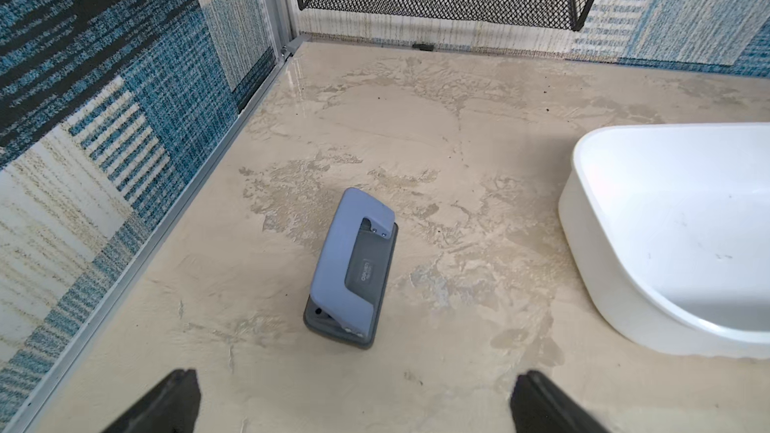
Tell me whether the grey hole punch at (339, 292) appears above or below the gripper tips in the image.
above
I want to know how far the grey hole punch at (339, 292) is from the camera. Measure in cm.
approximately 22.4 centimeters
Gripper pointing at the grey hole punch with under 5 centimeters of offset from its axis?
nope
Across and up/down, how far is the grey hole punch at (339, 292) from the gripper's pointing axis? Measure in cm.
left by 1.3 centimeters, down by 6.6 centimeters
